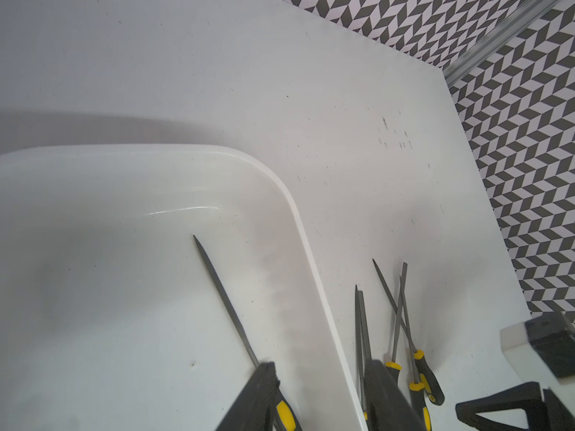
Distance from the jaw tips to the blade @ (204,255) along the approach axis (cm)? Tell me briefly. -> Something like 10.7 centimeters.
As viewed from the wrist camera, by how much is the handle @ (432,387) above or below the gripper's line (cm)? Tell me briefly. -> Move 20.7 centimeters down.
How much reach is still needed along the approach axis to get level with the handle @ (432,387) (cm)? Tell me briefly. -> Approximately 11.3 centimeters.
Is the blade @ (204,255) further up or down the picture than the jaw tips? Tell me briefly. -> The blade @ (204,255) is further up in the picture.
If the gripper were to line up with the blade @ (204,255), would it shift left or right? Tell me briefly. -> Pretty sure it's left.
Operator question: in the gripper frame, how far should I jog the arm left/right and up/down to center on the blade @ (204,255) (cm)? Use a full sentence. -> It's 8.1 centimeters left and 2.7 centimeters down in the gripper's frame.
